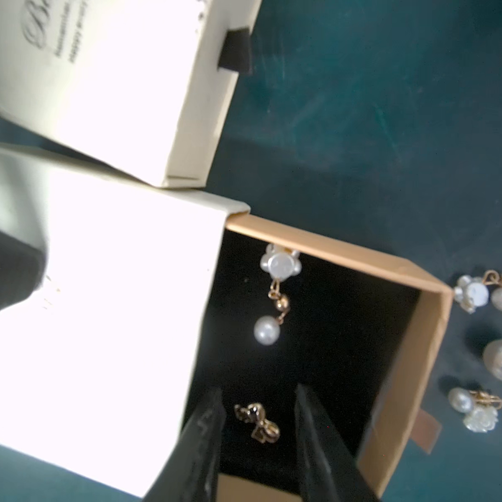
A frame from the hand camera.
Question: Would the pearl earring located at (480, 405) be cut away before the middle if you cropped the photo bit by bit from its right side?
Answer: yes

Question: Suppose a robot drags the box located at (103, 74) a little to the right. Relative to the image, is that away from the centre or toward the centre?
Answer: toward the centre

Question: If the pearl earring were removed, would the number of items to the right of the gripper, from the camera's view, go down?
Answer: yes

